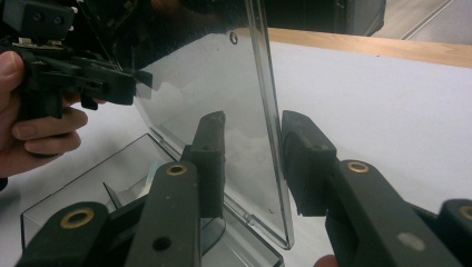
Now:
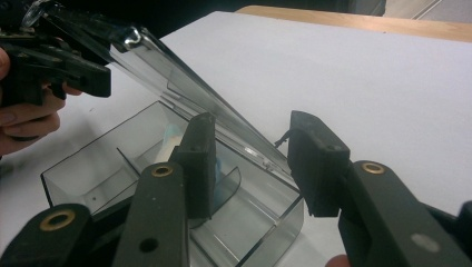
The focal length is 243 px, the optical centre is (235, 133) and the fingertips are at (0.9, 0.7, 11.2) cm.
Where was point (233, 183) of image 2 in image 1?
[219, 226]
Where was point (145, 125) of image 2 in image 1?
[132, 158]
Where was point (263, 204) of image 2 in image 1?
[247, 253]
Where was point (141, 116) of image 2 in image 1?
[131, 148]
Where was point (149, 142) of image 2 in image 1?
[134, 178]
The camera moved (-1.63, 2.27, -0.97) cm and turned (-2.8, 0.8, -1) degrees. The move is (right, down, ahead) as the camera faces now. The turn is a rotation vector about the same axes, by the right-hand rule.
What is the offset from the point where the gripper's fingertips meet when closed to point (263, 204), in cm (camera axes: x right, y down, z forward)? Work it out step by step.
In image 1: (247, 253)
Lens distortion: small
Without the rotation = (247, 253) rotated by (2.8, -0.8, 1) degrees = (241, 239)
Shift in y = 239 − 204 = 35 px
Pixels from centre = 239 − 133 = 106 px
Depth = (focal length × move down − pixels from centre × move ahead) ÷ shift = (243 × 2.27 − 106 × (-0.97)) ÷ 35 = (551.61 − (-102.82)) ÷ 35 = 654.43 ÷ 35 = 18.7 cm
Right of the camera = (x − centre x) × depth ÷ focal length = (263 − 235) × 18.7 ÷ 243 = 2.2 cm
Down from the camera = (y − centre y) × depth ÷ focal length = (204 − 133) × 18.7 ÷ 243 = 5.5 cm
Offset = (right, down, depth) − fingertips = (2.2, 5.5, 18.7) − (0.9, 0.7, 11.2) = (1.3, 4.8, 7.5) cm
Is that point where the fingertips would close? no
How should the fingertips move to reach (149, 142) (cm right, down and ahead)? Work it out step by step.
In image 1: (134, 178)
Lens distortion: small
Without the rotation = (134, 178) rotated by (2.8, -0.8, 1) degrees = (130, 164)
Shift in y = 164 − 142 = 22 px
Pixels from centre = 164 − 133 = 31 px
Depth = (focal length × move down − pixels from centre × move ahead) ÷ shift = (243 × 2.27 − 31 × (-0.97)) ÷ 22 = (551.61 − (-30.07)) ÷ 22 = 581.68 ÷ 22 = 26.4 cm
Right of the camera = (x − centre x) × depth ÷ focal length = (149 − 235) × 26.4 ÷ 243 = -9.3 cm
Down from the camera = (y − centre y) × depth ÷ focal length = (142 − 133) × 26.4 ÷ 243 = 1.0 cm
Offset = (right, down, depth) − fingertips = (-9.3, 1.0, 26.4) − (0.9, 0.7, 11.2) = (-10.2, 0.3, 15.2) cm
Is that point where the fingertips would close? no
